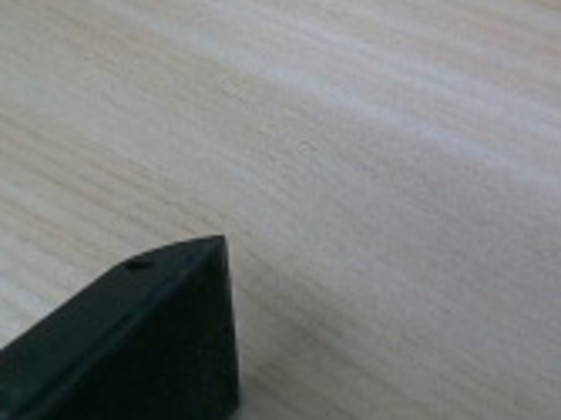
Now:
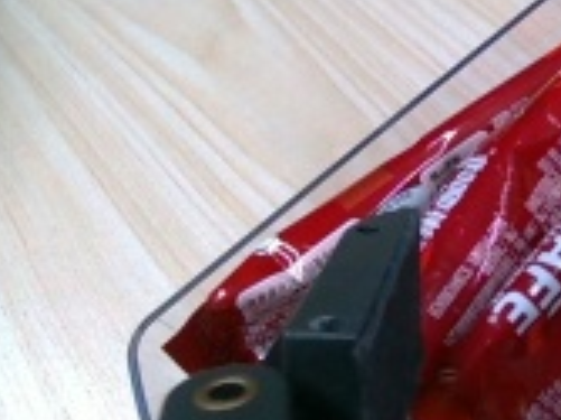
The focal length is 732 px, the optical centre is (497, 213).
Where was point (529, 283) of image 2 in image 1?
out of view
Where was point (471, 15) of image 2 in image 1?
out of view
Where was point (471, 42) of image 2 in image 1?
out of view
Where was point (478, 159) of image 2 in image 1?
out of view
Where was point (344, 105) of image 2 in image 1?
out of view
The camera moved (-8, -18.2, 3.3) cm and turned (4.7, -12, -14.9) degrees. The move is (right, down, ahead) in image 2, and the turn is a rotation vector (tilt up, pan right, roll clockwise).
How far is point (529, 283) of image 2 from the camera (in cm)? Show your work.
Match in image 1: out of view, so can't triangulate
Estimated depth ≈ 10.5 cm
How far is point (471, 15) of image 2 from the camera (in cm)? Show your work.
Match in image 1: out of view, so can't triangulate
Estimated depth ≈ 24.9 cm
